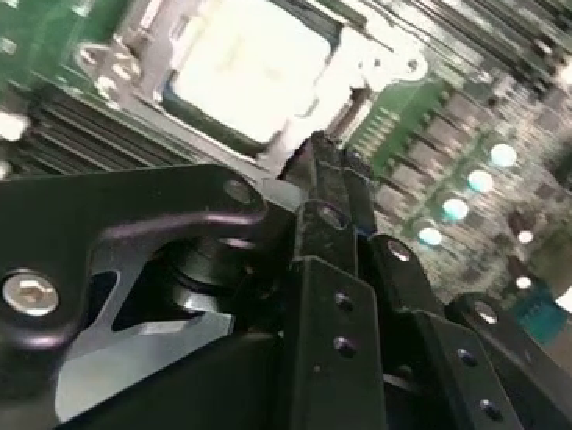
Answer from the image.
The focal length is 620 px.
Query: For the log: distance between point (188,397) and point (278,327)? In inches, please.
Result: 0.9
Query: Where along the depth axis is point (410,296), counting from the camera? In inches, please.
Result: 4.3
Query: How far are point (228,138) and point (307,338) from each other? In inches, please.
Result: 5.8
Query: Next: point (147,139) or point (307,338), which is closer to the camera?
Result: point (307,338)
